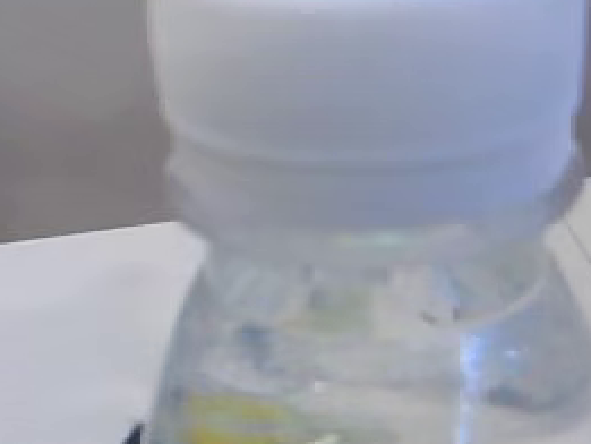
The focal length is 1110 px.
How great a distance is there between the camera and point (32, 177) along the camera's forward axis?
1.346 meters

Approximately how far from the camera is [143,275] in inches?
31.42

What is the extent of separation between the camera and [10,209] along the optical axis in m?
1.367

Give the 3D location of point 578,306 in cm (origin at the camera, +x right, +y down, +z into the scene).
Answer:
(17.7, 5.3, 68.3)

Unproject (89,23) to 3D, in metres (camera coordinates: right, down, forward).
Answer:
(-0.225, -0.218, 1.245)

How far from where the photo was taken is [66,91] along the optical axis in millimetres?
1287

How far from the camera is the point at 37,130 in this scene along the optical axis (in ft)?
4.304

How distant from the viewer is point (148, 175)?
53.26 inches

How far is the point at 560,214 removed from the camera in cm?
79.1

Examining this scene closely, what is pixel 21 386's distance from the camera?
70.7cm

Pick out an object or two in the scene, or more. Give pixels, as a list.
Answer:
- clear water bottle [370,35]
